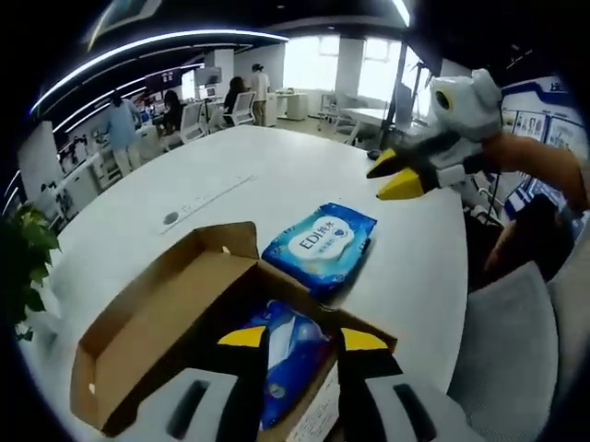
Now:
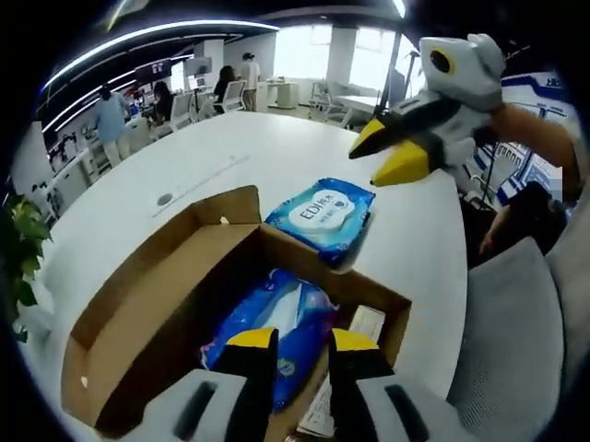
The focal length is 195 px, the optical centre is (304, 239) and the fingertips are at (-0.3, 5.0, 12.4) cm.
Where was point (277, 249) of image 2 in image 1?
[274, 283]
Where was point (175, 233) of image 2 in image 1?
[180, 256]
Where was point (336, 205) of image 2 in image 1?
[336, 234]
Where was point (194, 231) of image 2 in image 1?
[199, 255]
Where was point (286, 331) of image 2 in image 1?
[278, 361]
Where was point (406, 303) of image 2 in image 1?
[390, 342]
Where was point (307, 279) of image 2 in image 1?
[301, 312]
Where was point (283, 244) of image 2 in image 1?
[278, 281]
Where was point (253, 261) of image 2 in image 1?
[253, 290]
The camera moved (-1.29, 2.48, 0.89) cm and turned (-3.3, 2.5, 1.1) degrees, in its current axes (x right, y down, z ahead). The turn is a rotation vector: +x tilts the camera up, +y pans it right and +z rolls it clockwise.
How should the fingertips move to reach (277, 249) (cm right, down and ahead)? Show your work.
Match in image 1: (274, 283)
Lens distortion: too large to triangulate
Depth ≈ 17.9 cm
Right of the camera = (x - centre x) × depth / focal length = (277 - 304) × 17.9 / 195 = -2.5 cm
Down from the camera = (y - centre y) × depth / focal length = (249 - 239) × 17.9 / 195 = 0.9 cm
Offset = (right, down, depth) - fingertips = (-2.5, 0.9, 17.9) - (-0.3, 5.0, 12.4) = (-2.2, -4.1, 5.5) cm
Between the fingers? no
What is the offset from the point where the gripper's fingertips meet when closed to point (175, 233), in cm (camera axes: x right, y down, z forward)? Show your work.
Match in image 1: (180, 256)
Lens distortion: too large to triangulate
Depth ≈ 23.8 cm
Right of the camera ≈ -18.7 cm
Down from the camera ≈ -0.9 cm
Offset = (right, down, depth) - fingertips = (-18.7, -0.9, 23.8) - (-0.3, 5.0, 12.4) = (-18.4, -5.9, 11.4) cm
Between the fingers? no
